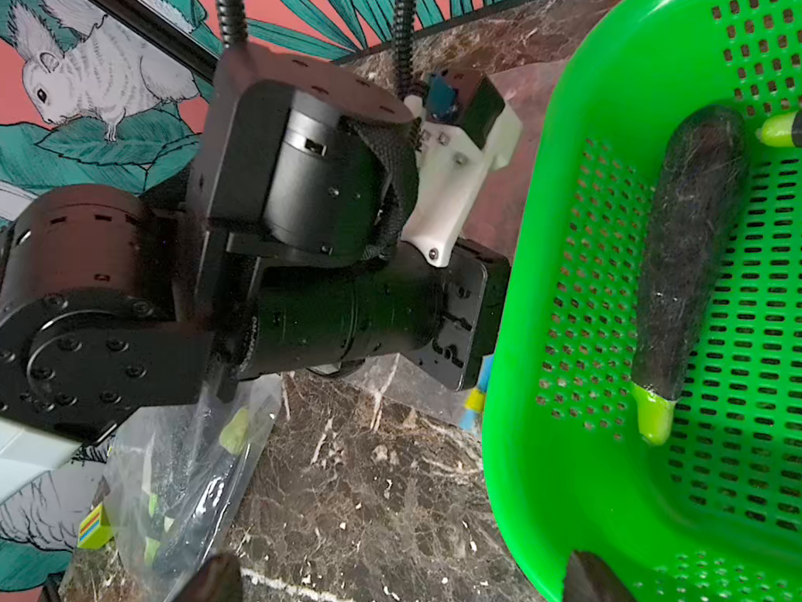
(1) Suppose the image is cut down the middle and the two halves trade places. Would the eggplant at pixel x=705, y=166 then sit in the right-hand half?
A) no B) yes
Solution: A
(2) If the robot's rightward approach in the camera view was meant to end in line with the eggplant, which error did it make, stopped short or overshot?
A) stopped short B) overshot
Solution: A
